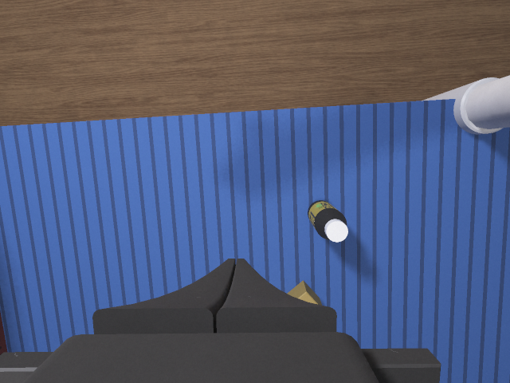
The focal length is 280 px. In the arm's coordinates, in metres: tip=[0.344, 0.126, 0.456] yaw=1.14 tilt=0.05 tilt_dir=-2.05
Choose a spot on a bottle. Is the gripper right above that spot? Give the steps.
Bottle: at (327, 221)
Spot straight below the gripper: (260, 186)
Gap right in the image ≈ 0.102 m
Gap up in the image ≈ -0.039 m
Image right, in the arm's axes = (cos(yaw), sin(yaw)) = (cos(1.14), sin(1.14)) = (0.418, 0.909)
Image up, in the arm's axes = (-sin(yaw), cos(yaw)) = (-0.909, 0.418)
Move = gap right × image right + gap up × image up = 0.102 × (0.418, 0.909) + (-0.039) × (-0.909, 0.418) = (0.078, 0.076) m
Target = tip + move = (0.344, 0.126) + (0.078, 0.076) = (0.422, 0.202) m
Length of the move = √(0.078² + 0.076²) = 0.109 m
Lined up (within 0.02 m)? 0.109 ≥ 0.02, so no
